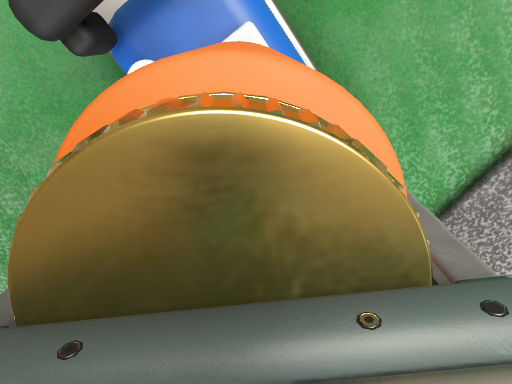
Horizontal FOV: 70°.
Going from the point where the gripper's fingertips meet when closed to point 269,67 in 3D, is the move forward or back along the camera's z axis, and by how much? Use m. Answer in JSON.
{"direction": "back", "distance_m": 0.119}

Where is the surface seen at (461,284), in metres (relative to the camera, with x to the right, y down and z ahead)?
(0.044, 0.020, 0.077)

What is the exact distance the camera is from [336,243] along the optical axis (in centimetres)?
7.4

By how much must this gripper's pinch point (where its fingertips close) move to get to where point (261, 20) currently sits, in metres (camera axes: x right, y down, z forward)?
(0.013, -0.117, 0.052)

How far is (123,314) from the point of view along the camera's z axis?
0.262ft

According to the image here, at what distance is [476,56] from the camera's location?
1.082ft

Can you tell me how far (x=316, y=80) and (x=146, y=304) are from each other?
66 millimetres

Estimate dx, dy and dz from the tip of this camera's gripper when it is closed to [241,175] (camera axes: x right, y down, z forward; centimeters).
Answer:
(0.6, 0.3, -14.0)

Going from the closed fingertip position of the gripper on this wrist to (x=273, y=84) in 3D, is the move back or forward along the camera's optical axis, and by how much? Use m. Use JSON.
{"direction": "back", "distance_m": 0.121}

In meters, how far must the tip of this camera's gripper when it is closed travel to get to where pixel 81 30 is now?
0.129

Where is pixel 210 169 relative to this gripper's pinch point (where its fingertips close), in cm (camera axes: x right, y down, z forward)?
(0.0, 0.2, -14.1)

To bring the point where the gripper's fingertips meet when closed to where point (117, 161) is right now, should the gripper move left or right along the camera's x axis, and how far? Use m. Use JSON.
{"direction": "left", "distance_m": 0.017}

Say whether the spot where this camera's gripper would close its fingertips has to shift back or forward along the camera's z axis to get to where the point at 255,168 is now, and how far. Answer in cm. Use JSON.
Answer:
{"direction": "back", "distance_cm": 14.1}

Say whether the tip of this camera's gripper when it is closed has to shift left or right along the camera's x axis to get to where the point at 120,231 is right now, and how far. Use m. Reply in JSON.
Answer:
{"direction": "left", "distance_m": 0.018}

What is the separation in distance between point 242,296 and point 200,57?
0.057m

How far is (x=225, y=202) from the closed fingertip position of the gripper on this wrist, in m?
0.138

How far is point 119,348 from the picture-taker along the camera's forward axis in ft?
0.230

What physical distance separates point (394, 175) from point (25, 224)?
0.291 feet

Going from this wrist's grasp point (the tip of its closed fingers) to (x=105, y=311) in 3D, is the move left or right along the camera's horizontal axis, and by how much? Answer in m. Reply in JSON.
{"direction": "left", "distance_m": 0.024}

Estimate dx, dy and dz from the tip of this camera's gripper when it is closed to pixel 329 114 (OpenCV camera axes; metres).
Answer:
(0.027, -0.013, -0.119)
